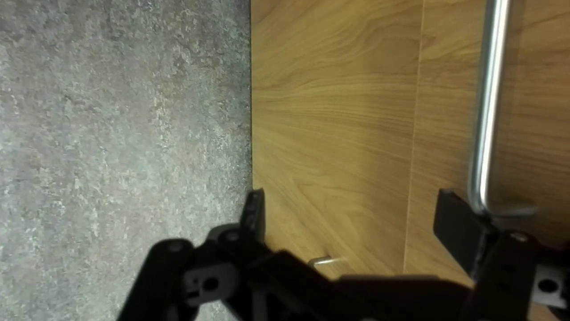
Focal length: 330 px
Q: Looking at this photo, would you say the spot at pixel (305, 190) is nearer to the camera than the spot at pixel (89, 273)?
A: Yes.
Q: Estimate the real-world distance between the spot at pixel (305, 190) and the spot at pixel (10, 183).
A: Approx. 694mm.
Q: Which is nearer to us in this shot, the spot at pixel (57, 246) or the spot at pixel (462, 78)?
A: The spot at pixel (462, 78).
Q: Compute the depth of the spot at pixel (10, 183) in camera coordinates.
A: Approx. 723mm.
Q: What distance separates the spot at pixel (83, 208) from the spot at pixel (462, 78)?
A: Approx. 841mm.
